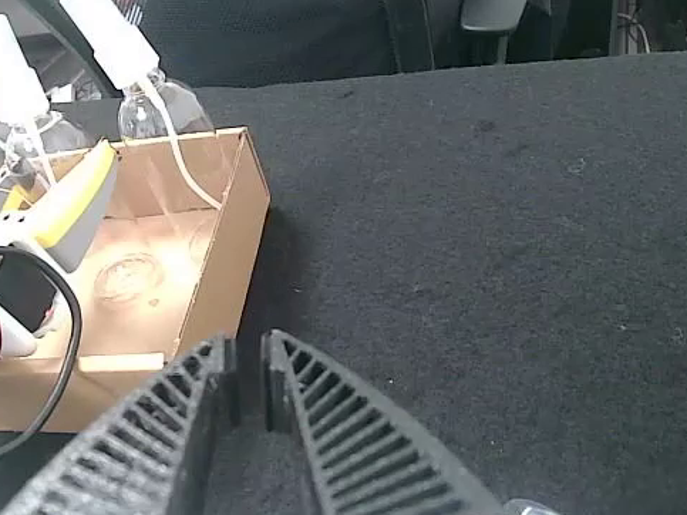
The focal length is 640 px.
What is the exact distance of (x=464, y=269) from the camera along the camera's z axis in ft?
1.008

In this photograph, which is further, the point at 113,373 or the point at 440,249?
the point at 440,249

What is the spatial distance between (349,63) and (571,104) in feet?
0.772

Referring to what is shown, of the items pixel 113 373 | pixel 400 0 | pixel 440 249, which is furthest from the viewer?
pixel 400 0

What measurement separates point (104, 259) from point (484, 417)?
0.219 meters

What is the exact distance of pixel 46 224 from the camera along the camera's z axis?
0.836 feet

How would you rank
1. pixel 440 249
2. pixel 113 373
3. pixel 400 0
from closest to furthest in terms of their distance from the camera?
pixel 113 373
pixel 440 249
pixel 400 0

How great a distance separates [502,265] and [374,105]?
6.45 inches

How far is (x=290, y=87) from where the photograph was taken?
0.458 meters

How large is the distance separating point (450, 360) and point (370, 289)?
57 mm

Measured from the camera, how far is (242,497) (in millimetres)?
240

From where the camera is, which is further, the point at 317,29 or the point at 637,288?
the point at 317,29

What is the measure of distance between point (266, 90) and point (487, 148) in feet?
0.576

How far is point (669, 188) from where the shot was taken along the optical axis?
319mm

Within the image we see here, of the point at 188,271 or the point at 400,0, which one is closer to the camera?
the point at 188,271

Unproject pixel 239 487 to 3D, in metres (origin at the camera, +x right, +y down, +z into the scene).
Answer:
(-0.040, 0.088, 0.244)

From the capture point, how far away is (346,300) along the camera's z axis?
1.009 ft

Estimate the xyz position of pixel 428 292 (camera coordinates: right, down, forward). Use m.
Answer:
(0.040, 0.016, 0.301)

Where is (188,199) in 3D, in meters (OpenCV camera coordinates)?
(-0.086, -0.032, 0.351)

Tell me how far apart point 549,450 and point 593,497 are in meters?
0.021

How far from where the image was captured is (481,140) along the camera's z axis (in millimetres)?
374

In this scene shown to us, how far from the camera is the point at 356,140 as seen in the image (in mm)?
398

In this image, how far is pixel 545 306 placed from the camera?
0.926ft
